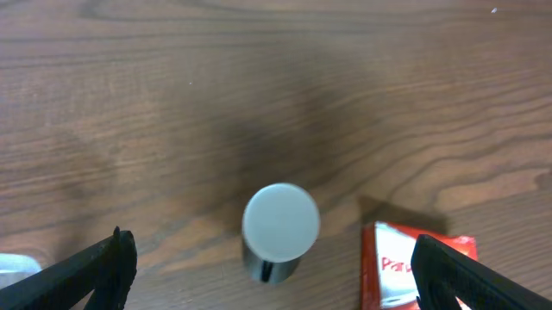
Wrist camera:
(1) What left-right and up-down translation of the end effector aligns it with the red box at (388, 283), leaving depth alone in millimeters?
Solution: 73 mm right, then 77 mm down
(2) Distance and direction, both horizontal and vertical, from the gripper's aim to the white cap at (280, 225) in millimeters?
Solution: 3 mm right, then 2 mm up
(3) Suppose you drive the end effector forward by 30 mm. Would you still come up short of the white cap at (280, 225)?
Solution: No
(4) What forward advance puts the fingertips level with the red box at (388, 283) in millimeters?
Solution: Approx. 54 mm
